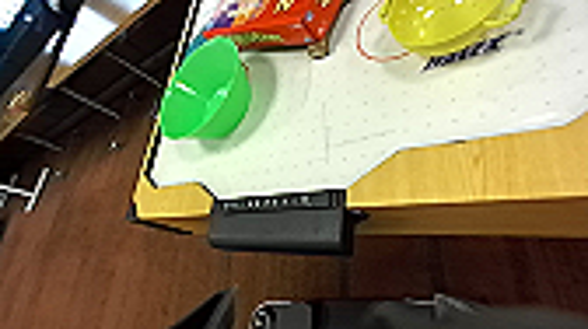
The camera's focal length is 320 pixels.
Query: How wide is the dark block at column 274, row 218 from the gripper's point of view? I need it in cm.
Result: 7.2
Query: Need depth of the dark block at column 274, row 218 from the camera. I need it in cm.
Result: 42.2
